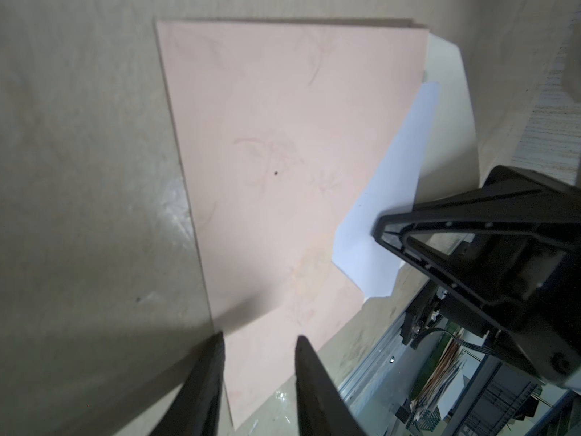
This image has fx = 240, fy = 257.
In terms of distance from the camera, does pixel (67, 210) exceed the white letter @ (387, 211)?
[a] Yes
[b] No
b
